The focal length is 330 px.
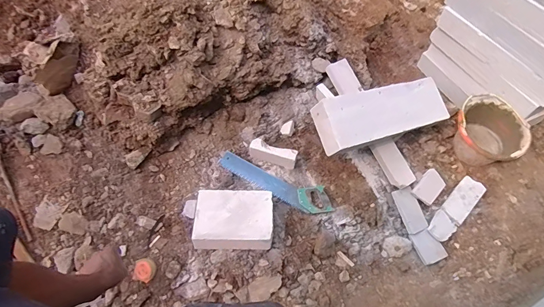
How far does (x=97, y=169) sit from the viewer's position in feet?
4.41

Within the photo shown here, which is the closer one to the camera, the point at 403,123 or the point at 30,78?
the point at 403,123

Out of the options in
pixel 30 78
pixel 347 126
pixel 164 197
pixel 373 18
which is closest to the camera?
pixel 347 126

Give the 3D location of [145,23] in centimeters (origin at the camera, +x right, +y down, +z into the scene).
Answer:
(-42.6, -43.5, 111.7)

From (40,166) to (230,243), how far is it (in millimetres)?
861

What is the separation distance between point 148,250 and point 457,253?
1175mm

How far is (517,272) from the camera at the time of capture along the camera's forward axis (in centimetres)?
124.4

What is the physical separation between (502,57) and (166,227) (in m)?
1.49

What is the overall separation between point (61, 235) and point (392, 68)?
1681mm

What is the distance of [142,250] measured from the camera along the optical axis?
121.2 centimetres

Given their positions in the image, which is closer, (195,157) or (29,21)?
(195,157)

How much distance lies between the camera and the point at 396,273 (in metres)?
1.26

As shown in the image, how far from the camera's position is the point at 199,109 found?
133.7 centimetres

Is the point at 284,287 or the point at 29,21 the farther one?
the point at 29,21

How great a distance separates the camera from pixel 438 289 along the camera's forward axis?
1.23m

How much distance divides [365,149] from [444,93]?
56.1 centimetres

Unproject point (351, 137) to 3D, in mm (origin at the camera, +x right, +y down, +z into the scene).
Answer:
(279, -57, 1162)

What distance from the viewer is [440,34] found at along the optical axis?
1.53m

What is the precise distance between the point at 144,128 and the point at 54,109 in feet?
1.43

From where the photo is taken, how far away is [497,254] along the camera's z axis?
127.6 cm

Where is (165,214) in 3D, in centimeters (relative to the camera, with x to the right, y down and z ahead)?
(-41.1, 23.6, 127.6)

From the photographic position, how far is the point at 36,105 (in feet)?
4.50

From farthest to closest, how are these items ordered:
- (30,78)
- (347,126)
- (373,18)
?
(373,18), (30,78), (347,126)
